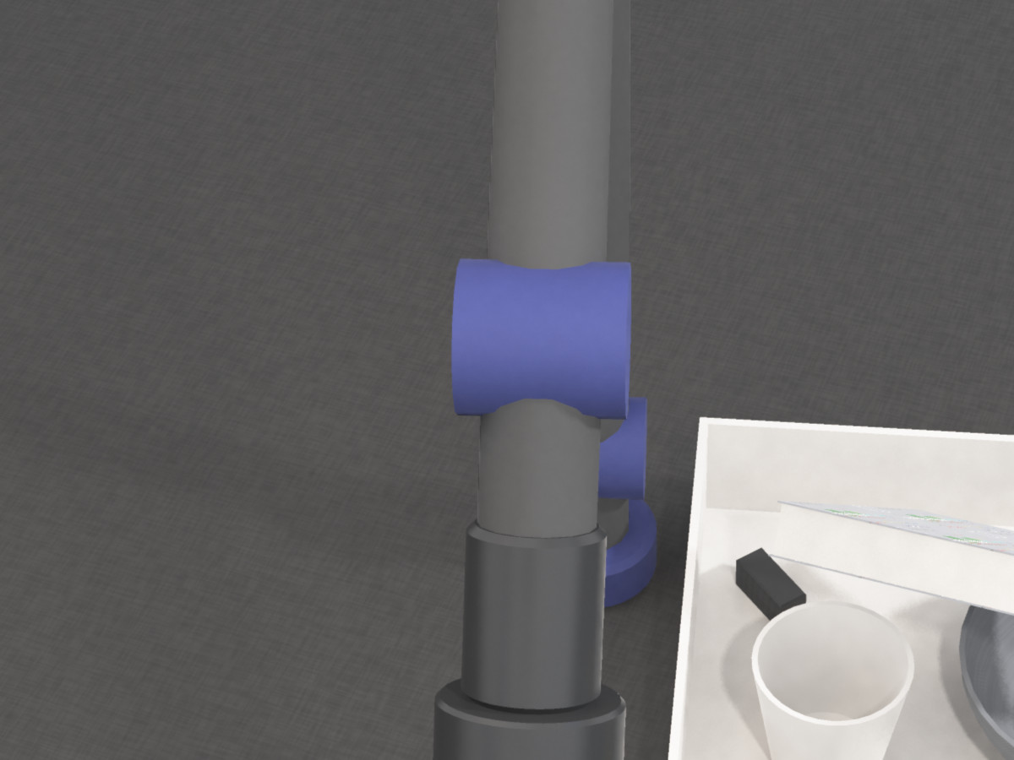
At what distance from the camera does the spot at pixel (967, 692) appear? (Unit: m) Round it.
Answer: 1.5
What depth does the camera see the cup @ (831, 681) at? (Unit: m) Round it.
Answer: 1.6
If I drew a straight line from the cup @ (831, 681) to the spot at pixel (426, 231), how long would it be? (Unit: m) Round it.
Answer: 0.5
